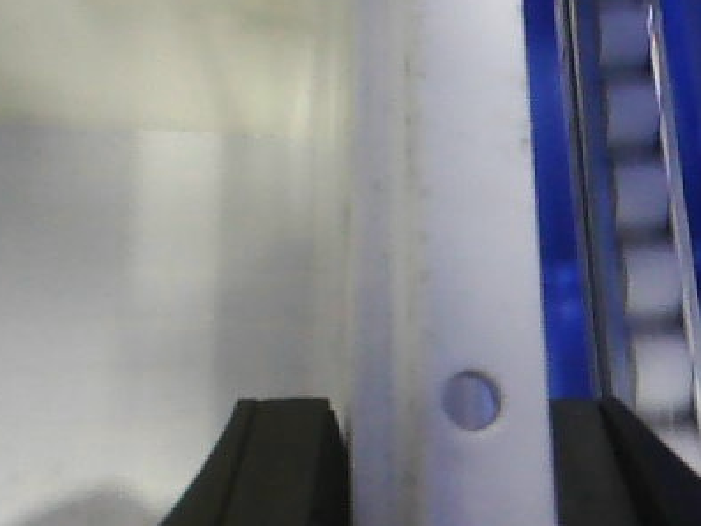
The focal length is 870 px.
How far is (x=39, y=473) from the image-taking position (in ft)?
0.964

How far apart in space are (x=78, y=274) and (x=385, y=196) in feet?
0.736

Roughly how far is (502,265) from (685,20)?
1.031ft

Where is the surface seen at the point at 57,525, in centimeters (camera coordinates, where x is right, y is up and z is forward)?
(-9.2, -8.3, 29.1)

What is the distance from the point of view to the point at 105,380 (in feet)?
0.988

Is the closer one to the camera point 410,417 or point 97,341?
point 410,417

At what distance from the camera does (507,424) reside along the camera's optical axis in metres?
0.084

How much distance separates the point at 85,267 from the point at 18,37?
0.076 m

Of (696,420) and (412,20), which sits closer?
(412,20)

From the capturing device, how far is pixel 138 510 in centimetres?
29.7

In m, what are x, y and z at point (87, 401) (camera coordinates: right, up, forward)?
(-0.086, -0.045, 0.299)

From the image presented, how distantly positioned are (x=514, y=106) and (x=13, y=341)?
242mm

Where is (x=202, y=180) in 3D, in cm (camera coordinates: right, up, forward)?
(-5.3, 3.0, 32.1)

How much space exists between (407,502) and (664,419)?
9.66 inches

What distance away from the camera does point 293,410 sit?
0.335ft

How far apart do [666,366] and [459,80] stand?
0.821ft

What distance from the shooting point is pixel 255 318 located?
31.3cm

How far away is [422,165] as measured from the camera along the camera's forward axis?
0.306 feet

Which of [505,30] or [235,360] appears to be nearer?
[505,30]

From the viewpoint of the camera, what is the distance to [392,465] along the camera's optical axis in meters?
0.090

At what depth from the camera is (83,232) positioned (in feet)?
1.000
